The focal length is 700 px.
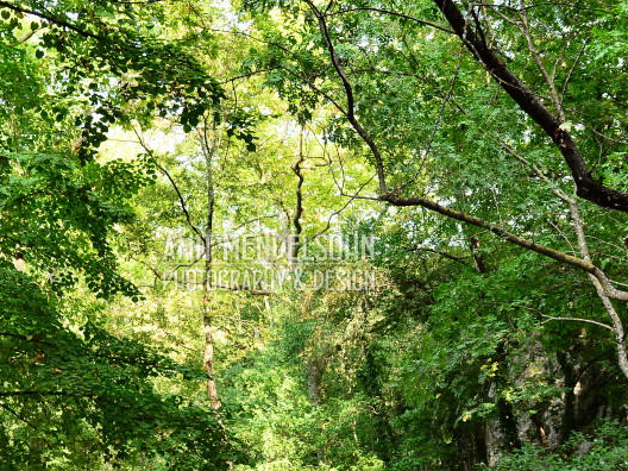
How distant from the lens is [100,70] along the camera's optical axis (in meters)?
6.41

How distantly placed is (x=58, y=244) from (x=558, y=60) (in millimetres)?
6757

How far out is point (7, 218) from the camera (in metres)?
8.67

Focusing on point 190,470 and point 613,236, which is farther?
point 613,236

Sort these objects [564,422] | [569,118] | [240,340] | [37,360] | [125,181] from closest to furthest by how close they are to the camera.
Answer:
[37,360], [125,181], [569,118], [564,422], [240,340]

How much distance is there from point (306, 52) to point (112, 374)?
4743 mm

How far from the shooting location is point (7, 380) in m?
7.98

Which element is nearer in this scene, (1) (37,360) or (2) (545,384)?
(1) (37,360)

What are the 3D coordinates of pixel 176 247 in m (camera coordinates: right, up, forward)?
(-4.14, -0.39, 20.79)

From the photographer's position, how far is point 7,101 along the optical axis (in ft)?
31.4

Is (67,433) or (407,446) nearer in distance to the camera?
(67,433)

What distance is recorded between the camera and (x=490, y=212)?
12.9m

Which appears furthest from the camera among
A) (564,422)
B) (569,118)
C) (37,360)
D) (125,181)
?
(564,422)

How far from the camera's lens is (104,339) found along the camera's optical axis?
8.73m

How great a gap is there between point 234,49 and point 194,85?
37.6ft

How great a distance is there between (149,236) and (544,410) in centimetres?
1120

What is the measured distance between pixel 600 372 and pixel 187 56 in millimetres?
15401

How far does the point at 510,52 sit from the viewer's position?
1270 centimetres

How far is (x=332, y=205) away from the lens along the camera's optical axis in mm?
20936

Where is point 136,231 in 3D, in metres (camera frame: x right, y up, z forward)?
(-4.50, 0.09, 17.46)

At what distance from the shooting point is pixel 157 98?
6424 mm

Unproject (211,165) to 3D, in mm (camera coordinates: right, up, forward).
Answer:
(-2746, 1818, 18482)

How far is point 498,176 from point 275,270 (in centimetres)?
1144
